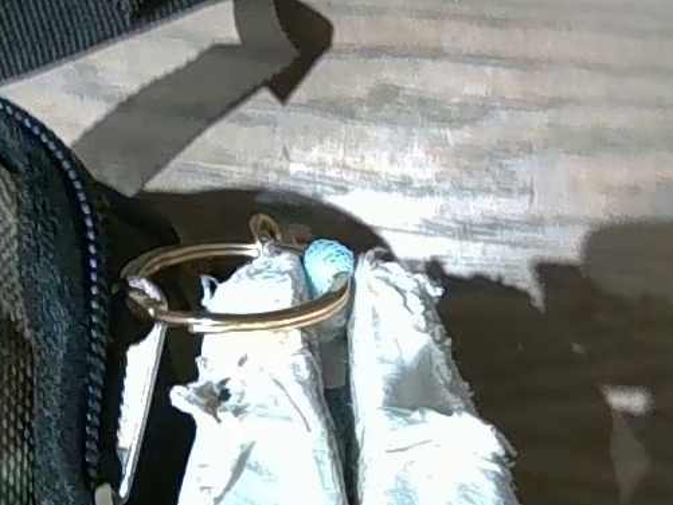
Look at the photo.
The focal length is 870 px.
Could you estimate how far the surface at <199, 173> is from the camera?
[1] 27.8 centimeters
[2] 14.8 centimeters

[1]

So how far away from us is the surface at <328, 155> in this picture?
[1] 27.4 centimeters
[2] 14.9 centimeters

[1]

How far is the surface at <523, 144> to the surface at <352, 202>?
[1] 5.3 centimeters
[2] 18.1 centimeters
[3] 9.8 centimeters

[1]

Estimate how far from the lens the surface at <523, 144> is.
[1] 26.7 centimeters
[2] 116.6 centimeters
[3] 55.8 centimeters

[1]

Distance of the surface at <243, 203> from the lens?
[1] 18.3 centimeters
[2] 62.9 centimeters
[3] 41.7 centimeters
[4] 27.7 centimeters

[4]

